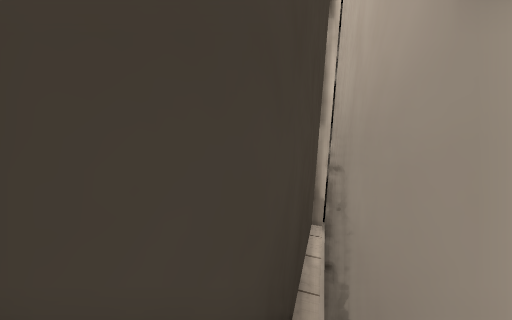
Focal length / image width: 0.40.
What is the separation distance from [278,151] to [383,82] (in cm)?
17.9

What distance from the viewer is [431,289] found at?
9.1 cm

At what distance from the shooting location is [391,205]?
0.153m

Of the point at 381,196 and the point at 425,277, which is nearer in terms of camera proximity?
the point at 425,277

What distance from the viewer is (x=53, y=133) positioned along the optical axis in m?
0.060

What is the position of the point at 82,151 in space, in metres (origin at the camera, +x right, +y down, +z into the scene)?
(-0.055, -0.003, 0.068)

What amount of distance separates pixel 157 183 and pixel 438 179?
0.409 feet

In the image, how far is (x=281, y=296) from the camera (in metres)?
0.516

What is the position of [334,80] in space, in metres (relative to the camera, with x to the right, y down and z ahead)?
(0.735, -0.744, 2.021)

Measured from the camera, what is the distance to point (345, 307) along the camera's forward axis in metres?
0.327

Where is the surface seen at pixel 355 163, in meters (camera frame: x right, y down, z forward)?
(0.160, 0.006, 0.347)

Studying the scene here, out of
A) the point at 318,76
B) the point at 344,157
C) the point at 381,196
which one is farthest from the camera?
the point at 318,76

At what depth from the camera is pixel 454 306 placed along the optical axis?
0.249 feet

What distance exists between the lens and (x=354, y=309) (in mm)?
256

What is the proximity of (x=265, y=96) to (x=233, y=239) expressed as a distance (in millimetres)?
162

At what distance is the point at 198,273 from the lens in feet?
0.464

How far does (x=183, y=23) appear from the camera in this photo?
108mm

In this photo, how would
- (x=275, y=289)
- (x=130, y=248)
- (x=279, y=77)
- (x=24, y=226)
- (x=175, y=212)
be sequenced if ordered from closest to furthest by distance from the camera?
1. (x=24, y=226)
2. (x=130, y=248)
3. (x=175, y=212)
4. (x=279, y=77)
5. (x=275, y=289)

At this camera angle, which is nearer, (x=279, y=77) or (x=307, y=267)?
(x=279, y=77)

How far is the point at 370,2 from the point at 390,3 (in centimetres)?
16.4

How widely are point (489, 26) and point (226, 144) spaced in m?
0.141

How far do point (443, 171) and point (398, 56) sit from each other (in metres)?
0.117

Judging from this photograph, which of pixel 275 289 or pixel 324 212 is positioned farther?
pixel 324 212
